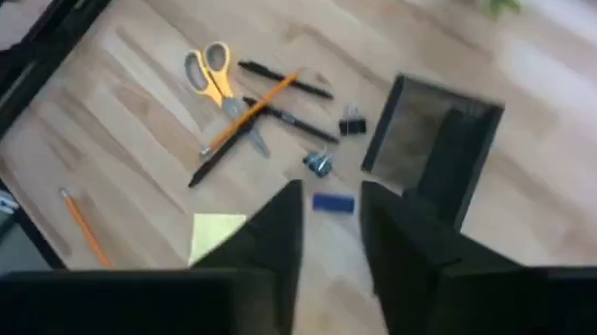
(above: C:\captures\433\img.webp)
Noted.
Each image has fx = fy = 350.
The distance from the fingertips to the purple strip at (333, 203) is 33.0 cm.
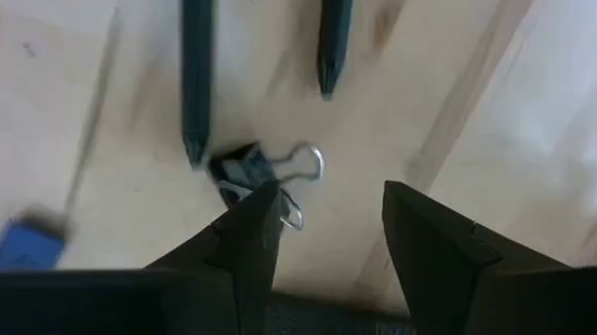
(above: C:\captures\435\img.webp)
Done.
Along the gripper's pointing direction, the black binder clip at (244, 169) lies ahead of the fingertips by 2.0 cm.
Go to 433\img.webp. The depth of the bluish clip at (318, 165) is 44.1 cm.
